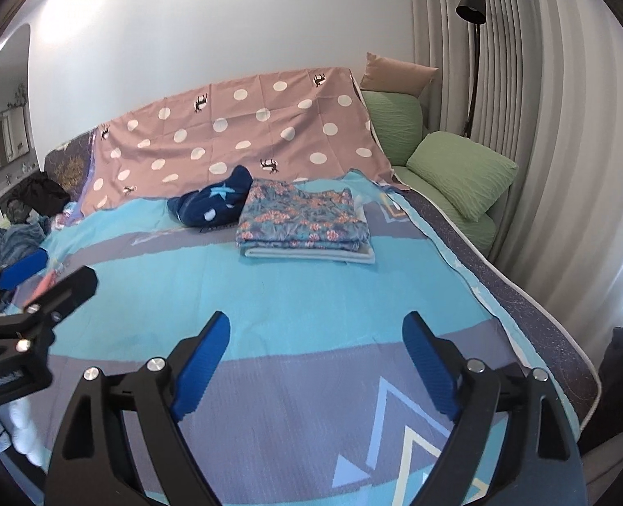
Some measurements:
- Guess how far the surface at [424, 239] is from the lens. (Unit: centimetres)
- It's roughly 55.5 cm from the lens.
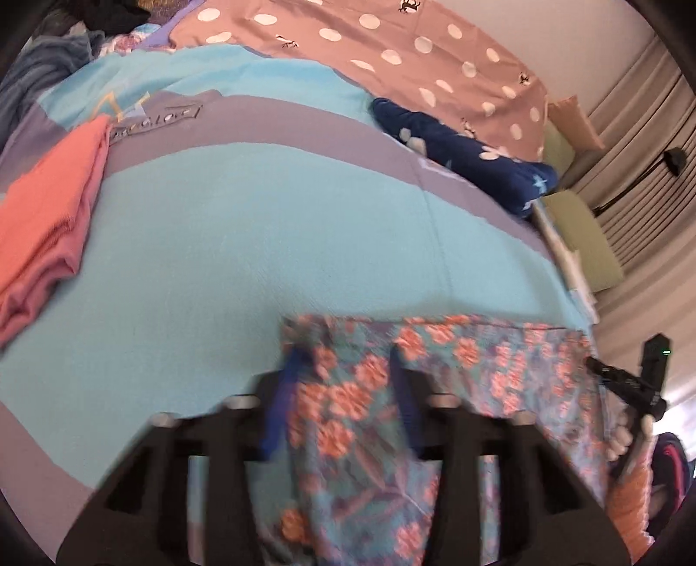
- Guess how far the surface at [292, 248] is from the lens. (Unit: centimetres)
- It's roughly 15.1 cm from the lens.
